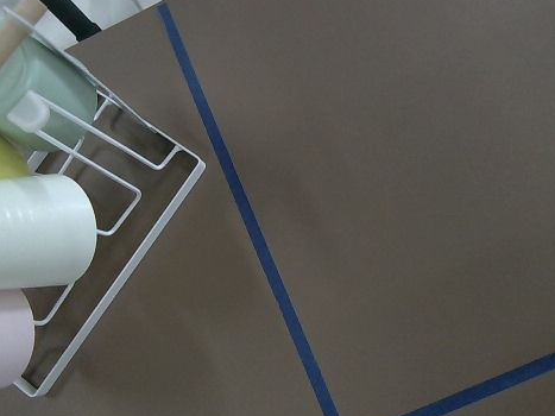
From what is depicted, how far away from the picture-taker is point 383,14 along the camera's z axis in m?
0.45

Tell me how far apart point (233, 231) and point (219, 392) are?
122 mm

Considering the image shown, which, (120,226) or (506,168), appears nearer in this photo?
(506,168)

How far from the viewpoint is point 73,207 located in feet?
1.12

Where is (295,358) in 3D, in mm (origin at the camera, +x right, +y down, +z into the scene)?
(13, 111, 403)

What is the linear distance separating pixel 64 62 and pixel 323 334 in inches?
10.03

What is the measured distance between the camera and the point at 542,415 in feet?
1.19

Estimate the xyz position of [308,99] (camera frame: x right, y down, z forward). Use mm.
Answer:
(25, -88, 448)

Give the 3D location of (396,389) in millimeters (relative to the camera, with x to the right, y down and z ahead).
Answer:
(84, 128, 385)

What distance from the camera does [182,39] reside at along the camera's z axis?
483 mm

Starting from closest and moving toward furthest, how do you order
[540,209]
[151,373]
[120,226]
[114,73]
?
[540,209] → [151,373] → [120,226] → [114,73]

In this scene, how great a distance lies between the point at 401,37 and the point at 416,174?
0.375 feet

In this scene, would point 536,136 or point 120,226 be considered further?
point 120,226

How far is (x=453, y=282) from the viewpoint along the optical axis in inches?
15.52

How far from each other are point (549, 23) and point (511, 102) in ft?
0.23

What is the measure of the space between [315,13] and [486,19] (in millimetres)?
136

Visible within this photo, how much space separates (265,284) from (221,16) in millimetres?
235

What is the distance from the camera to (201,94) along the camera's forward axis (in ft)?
1.53

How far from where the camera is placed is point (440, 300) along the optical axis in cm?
39.3

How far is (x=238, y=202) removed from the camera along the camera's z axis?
43.9 cm

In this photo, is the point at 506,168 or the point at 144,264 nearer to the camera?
the point at 506,168

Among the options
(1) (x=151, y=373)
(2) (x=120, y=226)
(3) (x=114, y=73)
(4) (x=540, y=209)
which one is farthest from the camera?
(3) (x=114, y=73)

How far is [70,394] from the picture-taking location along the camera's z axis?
1.411 ft
